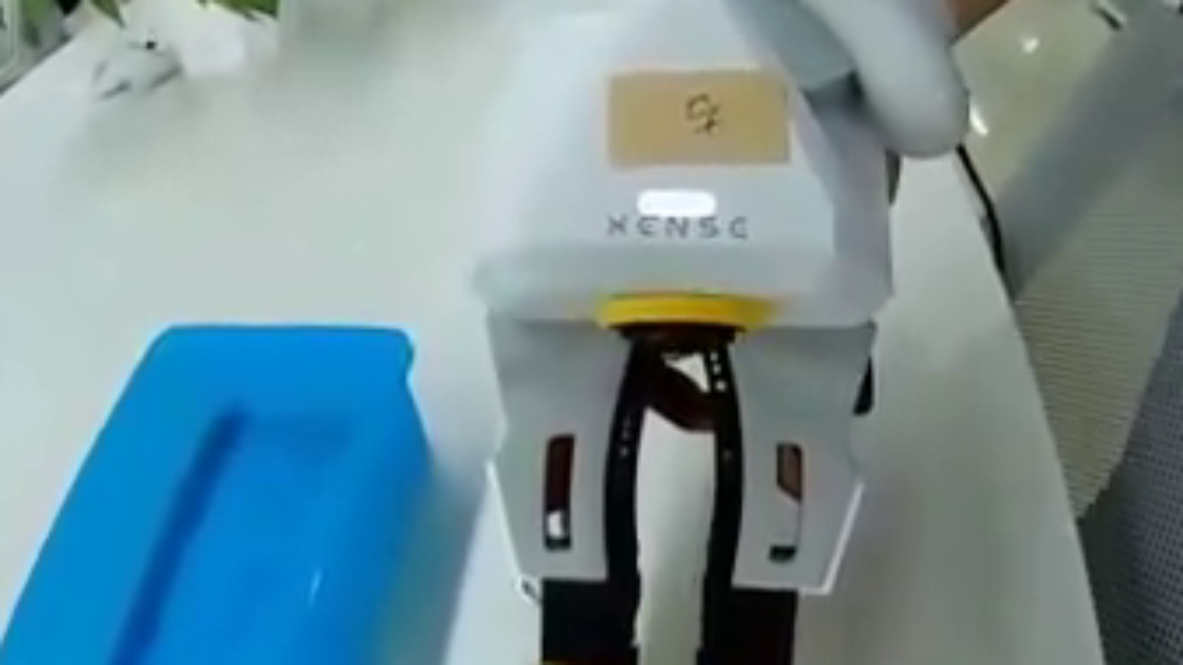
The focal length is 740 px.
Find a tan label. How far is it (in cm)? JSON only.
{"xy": [701, 117], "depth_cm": 9.7}
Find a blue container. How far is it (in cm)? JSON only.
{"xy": [197, 614], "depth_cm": 22.6}
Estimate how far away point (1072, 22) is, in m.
2.62
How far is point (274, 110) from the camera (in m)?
0.51
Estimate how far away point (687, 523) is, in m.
0.26
